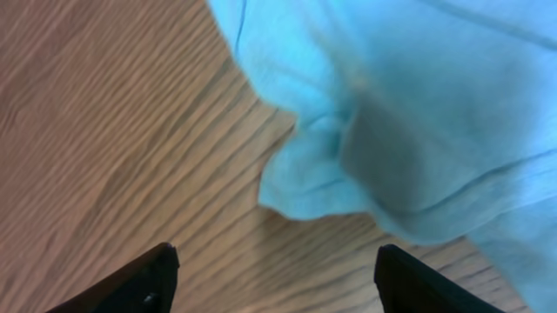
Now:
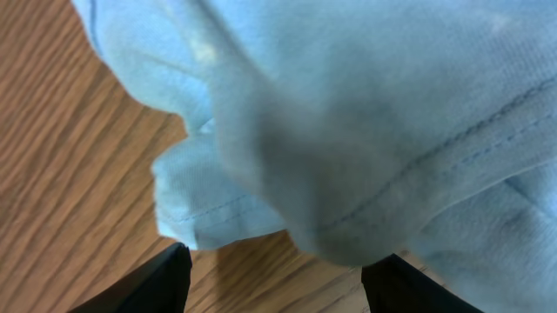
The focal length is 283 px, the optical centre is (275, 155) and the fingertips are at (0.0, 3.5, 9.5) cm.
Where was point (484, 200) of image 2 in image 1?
[541, 206]
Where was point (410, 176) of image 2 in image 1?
[485, 182]
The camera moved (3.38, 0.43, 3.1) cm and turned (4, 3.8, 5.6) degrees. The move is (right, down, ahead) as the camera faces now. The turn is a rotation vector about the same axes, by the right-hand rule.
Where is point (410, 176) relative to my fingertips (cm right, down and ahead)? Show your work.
Same point in image 1: (485, 182)
Lens distortion: small
Corrected for the turn = (485, 182) rotated by (-4, -3.8, -5.6) degrees = (461, 181)
Disparity in x = 461 - 410 = 51 px
Pixels from centre = 461 - 275 = 186 px
Depth = (focal length * move right - pixels from centre * move ahead) / disparity = (283 * 3.38 - 186 * 3.1) / 51 = (956.54 - 576.6) / 51 = 379.94 / 51 = 7.4 cm
Right of the camera = (x - centre x) * depth / focal length = (410 - 275) * 7.4 / 283 = 3.5 cm
Down from the camera = (y - centre y) * depth / focal length = (176 - 155) * 7.4 / 283 = 0.5 cm
From the fingertips = (right, down, depth) - fingertips = (3.5, 0.5, 7.4) - (0.0, 3.5, 9.5) = (3.5, -3.0, -2.1) cm
Between the fingers? no
